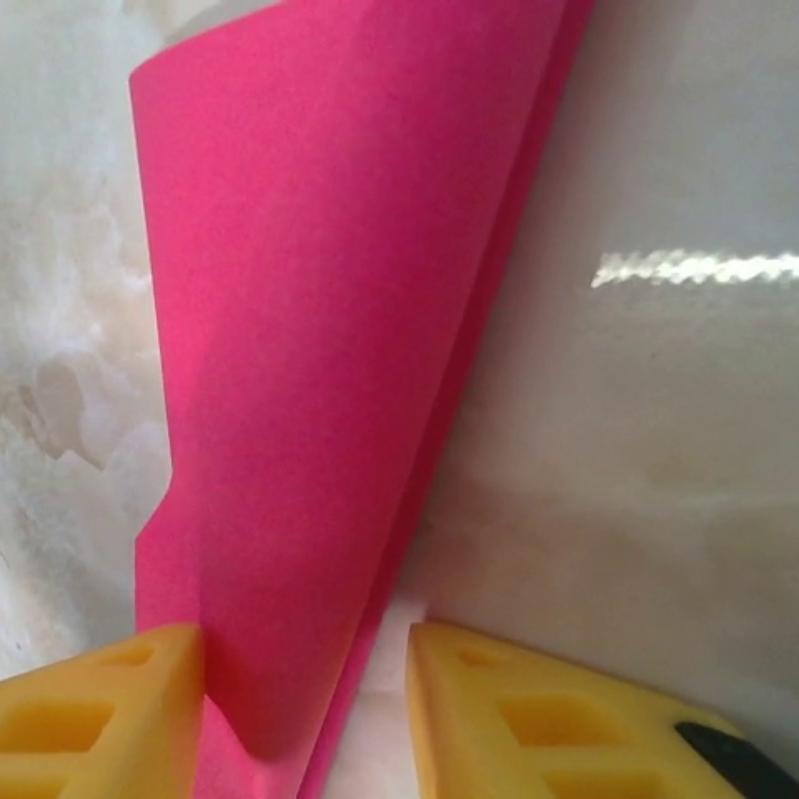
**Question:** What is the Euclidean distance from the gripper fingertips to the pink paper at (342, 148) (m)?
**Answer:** Around 0.07 m to the pink paper at (342, 148).

